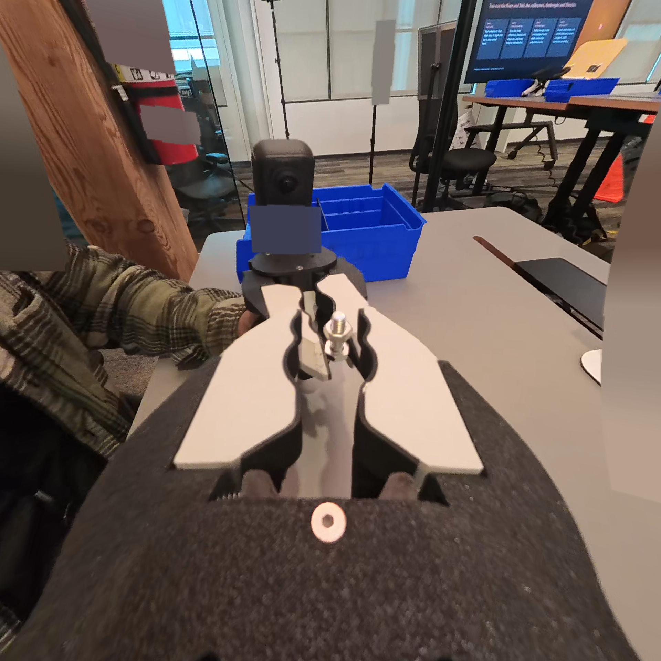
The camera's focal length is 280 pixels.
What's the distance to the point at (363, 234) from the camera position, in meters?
Around 0.408m.
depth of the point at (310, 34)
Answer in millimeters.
Around 3667mm.
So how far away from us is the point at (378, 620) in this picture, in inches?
Around 1.5in.
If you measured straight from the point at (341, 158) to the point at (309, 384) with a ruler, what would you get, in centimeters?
Around 517.3cm.
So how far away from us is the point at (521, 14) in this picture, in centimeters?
Around 289.2cm.
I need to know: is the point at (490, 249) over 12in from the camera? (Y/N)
Y.
